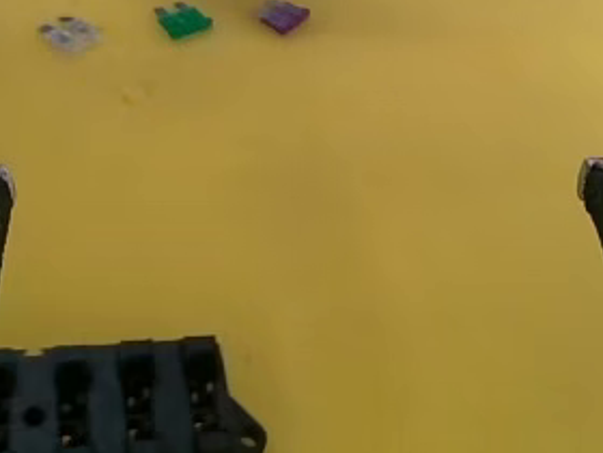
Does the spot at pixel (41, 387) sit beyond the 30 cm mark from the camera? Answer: nope
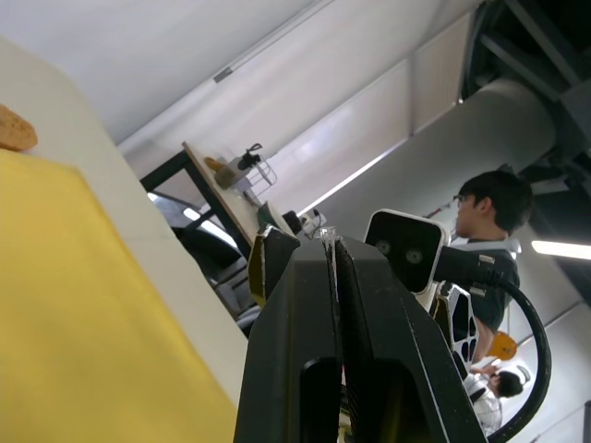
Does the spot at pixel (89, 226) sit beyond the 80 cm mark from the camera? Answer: nope
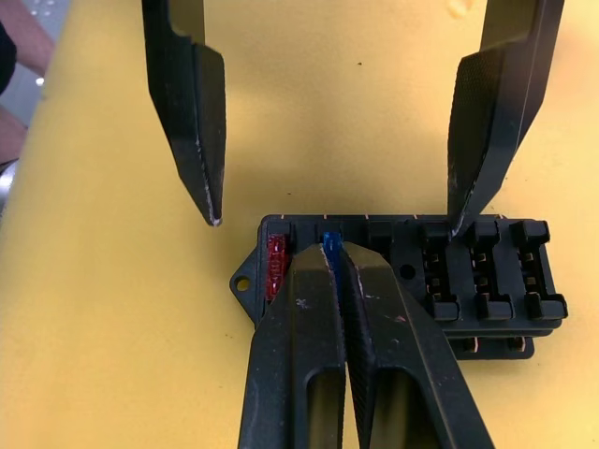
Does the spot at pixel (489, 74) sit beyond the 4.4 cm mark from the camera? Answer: yep
